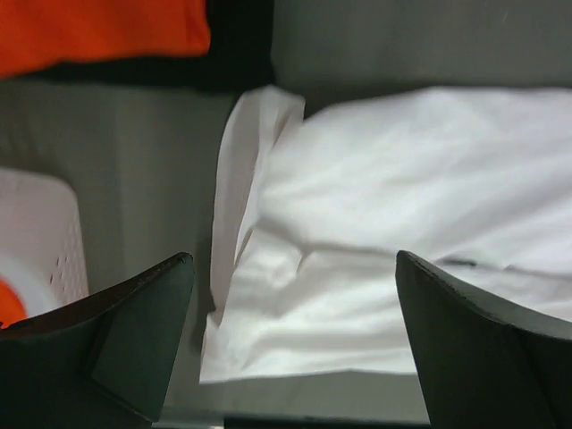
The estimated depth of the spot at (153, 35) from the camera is 139 millimeters.
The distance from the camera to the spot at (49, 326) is 71 millimeters.
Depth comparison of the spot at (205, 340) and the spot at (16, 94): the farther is the spot at (205, 340).
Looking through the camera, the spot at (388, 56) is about 197 millimeters away.
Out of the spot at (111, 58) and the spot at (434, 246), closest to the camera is the spot at (111, 58).
